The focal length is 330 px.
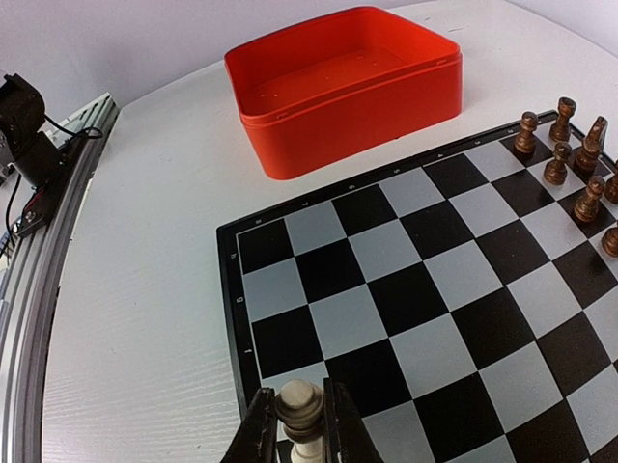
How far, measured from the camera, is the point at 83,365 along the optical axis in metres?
0.197

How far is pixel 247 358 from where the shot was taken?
157 millimetres

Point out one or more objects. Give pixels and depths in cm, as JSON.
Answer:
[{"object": "cream-white pawn", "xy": [299, 407], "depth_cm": 8.3}, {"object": "board", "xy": [425, 281], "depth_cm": 15.7}]

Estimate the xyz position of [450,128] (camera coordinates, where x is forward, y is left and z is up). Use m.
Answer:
(0.242, -0.120, 0.084)

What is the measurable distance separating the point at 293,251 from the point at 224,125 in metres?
0.203

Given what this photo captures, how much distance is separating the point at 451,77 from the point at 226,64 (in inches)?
8.44

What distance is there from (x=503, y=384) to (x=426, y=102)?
202 mm

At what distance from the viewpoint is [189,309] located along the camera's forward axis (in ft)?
0.668

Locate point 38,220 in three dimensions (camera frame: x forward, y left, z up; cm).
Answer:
(30.6, 31.1, 1.4)

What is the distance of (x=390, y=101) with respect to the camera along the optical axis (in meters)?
0.222

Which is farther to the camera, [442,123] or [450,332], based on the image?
[442,123]

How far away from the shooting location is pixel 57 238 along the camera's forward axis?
0.296 meters

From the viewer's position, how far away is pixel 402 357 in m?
0.137

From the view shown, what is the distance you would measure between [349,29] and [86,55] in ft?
1.405

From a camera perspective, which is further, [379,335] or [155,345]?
[155,345]

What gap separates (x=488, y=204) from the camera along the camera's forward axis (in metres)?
0.173

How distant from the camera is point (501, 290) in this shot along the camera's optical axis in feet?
0.462

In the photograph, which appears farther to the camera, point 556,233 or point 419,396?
point 556,233
